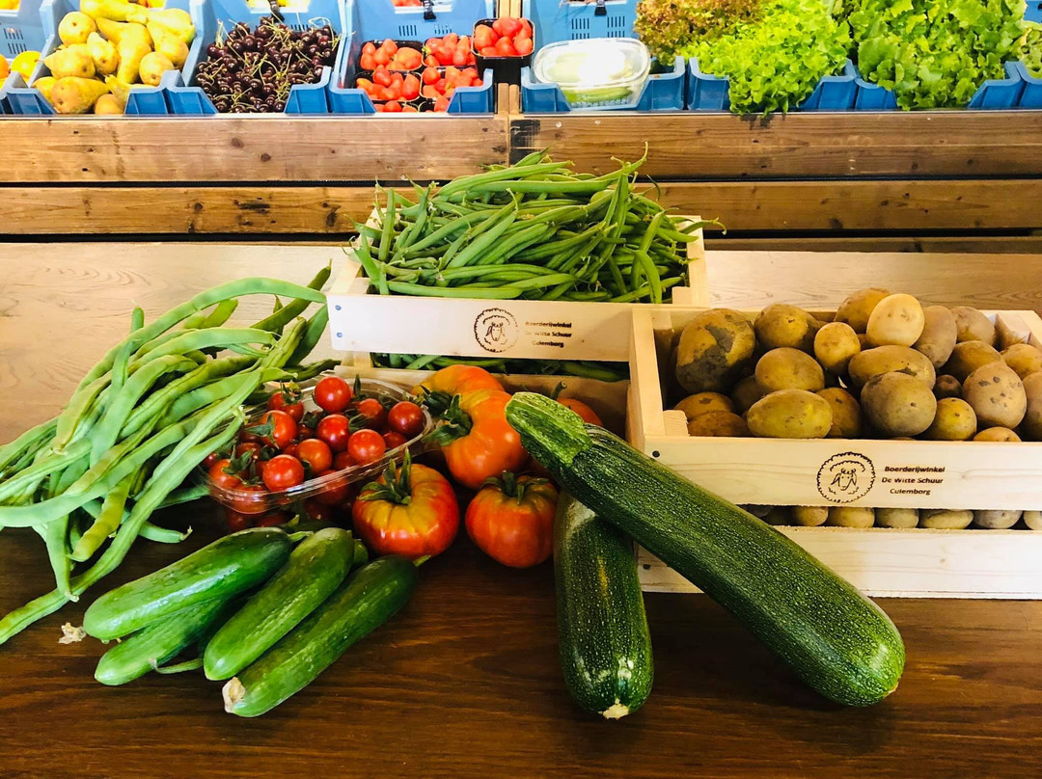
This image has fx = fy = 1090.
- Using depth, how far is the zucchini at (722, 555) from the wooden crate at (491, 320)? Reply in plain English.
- ~33.3 cm
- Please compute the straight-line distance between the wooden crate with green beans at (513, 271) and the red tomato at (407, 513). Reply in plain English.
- Close to 27.4 cm.
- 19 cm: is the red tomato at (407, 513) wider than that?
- nope
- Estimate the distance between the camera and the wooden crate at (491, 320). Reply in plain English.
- 95.1 cm from the camera.
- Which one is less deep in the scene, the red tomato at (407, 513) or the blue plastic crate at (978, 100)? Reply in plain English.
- Closer: the red tomato
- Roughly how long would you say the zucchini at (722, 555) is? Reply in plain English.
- Somewhere around 31.4 cm.
